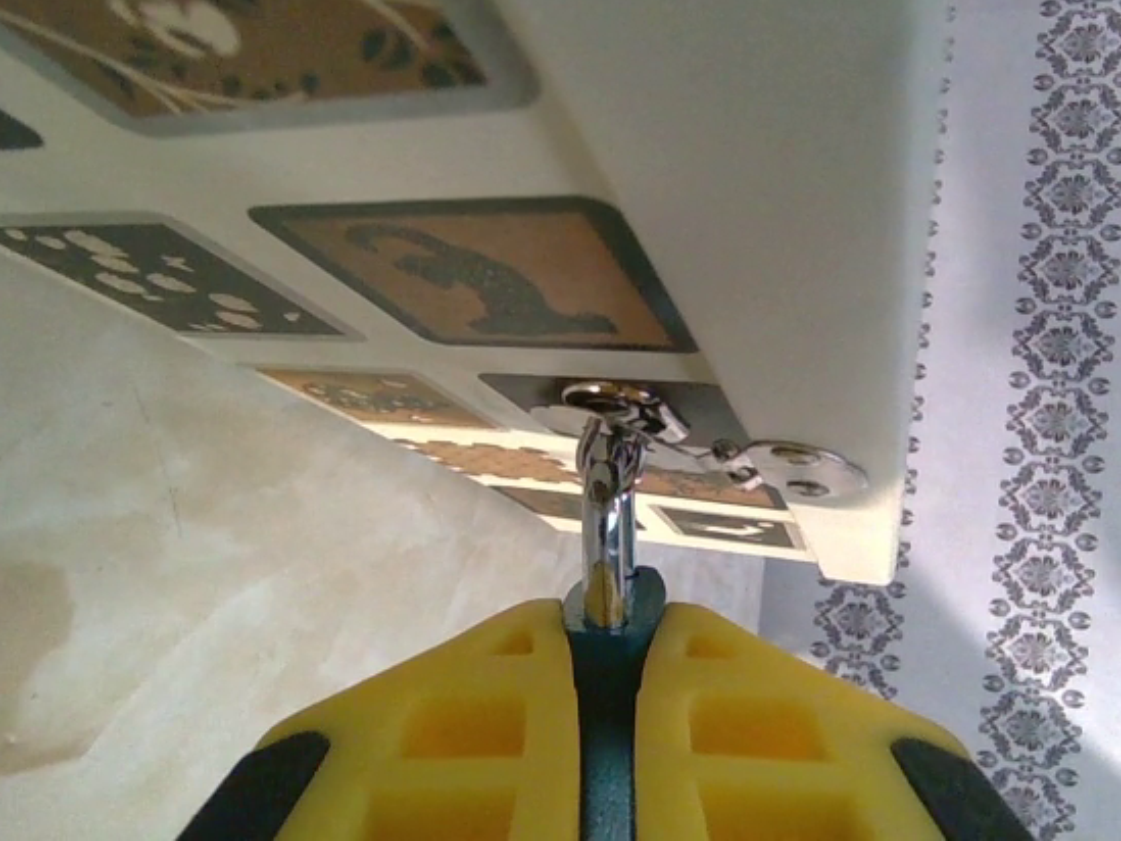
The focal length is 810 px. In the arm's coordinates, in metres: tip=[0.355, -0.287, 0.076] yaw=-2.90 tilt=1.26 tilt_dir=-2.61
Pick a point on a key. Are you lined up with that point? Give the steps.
Key: pixel (609, 546)
Going straight down, the gripper lands at: (210, 575)
Error right in the image ≈ -0.005 m (measured parallel to the ground, though from here the point appears right of the landing spot)
Error up in the image ≈ 0.016 m
Image right, in the arm's axes = (cos(yaw), sin(yaw)) = (cos(-2.90), sin(-2.90)) = (-0.971, -0.239)
Image up, in the arm's axes = (-sin(yaw), cos(yaw)) = (0.239, -0.971)
Move = error right × image right + error up × image up = -0.005 × (-0.971, -0.239) + 0.016 × (0.239, -0.971) = (0.009, -0.014) m
Goal = tip + move = (0.355, -0.287) + (0.009, -0.014) = (0.364, -0.301) m
Length of the move = √(0.009² + (-0.014)²) = 0.017 m
Lined up (within 0.02 m)? 0.017 < 0.02, so yes
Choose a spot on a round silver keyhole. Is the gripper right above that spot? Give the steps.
Round silver keyhole: pixel (611, 403)
Going straight down, the gripper lands at: (210, 575)
Error right in the image ≈ -0.003 m
Error up in the image ≈ 0.031 m
Image right, in the arm's axes = (cos(yaw), sin(yaw)) = (cos(-2.90), sin(-2.90)) = (-0.971, -0.239)
Image up, in the arm's axes = (-sin(yaw), cos(yaw)) = (0.239, -0.971)
Move = error right × image right + error up × image up = -0.003 × (-0.971, -0.239) + 0.031 × (0.239, -0.971) = (0.010, -0.029) m
Goal = tip + move = (0.355, -0.287) + (0.010, -0.029) = (0.365, -0.316) m
Length of the move = √(0.010² + (-0.029)²) = 0.031 m
Lined up (within 0.02 m)? 0.031 ≥ 0.02, so no
